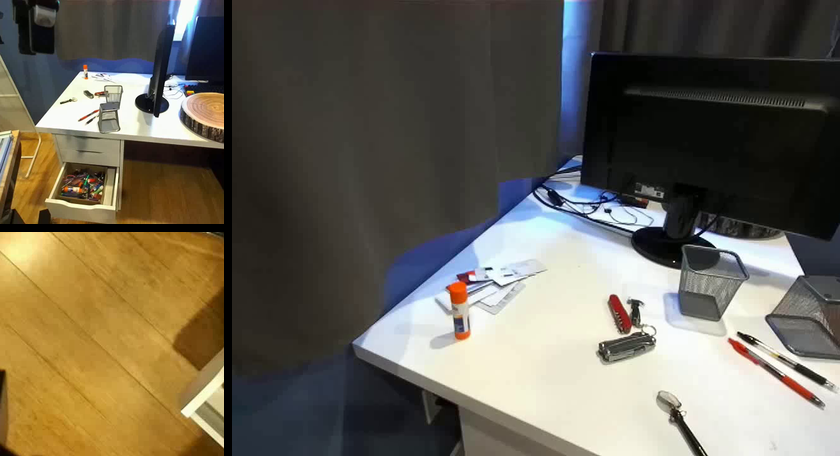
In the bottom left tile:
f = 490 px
What depth would a depth sensor at the camera report for the floor seen at (x=15, y=293)? Reply in plain English.
Answer:
The floor seen at (x=15, y=293) has a depth from the camera of 1.42m.
What distance separates the spot at pixel (x=106, y=243) from the camera? Reply in plain English.
Answer:
The spot at pixel (x=106, y=243) is at a depth of 1.38m.
Checking: how far is the spot at pixel (x=89, y=296) from my camera right now? Reply in plain English.
Answer:
Seen from the camera, the spot at pixel (x=89, y=296) lies at a depth of 1.40m.
What's the camera's distance to the spot at pixel (x=34, y=319)? Reply in plain English.
Answer:
The spot at pixel (x=34, y=319) sits 1.42m from the camera.
